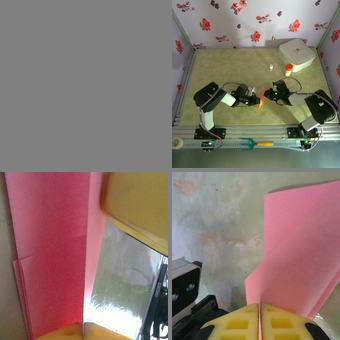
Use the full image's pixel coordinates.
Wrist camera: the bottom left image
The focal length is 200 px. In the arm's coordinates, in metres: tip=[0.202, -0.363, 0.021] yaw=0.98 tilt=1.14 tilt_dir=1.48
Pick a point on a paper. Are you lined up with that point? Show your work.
Paper: at (55, 236)
Going straight down, the gripper lands at: (79, 319)
Error right in the picture: about -0.020 m
Error up in the picture: about 0.038 m
Picture right, in the arm's axes = (cos(yaw), sin(yaw)) = (cos(0.98), sin(0.98)) = (0.557, 0.830)
Picture up, in the arm's axes = (-sin(yaw), cos(yaw)) = (-0.830, 0.557)
Move = error right * picture right + error up * picture up = -0.020 * (0.557, 0.830) + 0.038 * (-0.830, 0.557) = (-0.043, 0.005) m
New position = tip + move = (0.202, -0.363) + (-0.043, 0.005) = (0.159, -0.358) m
Length of the move = sqrt((-0.043)^2 + 0.005^2) = 0.043 m
Lined up (within 0.02 m)? 0.043 >= 0.02, so no
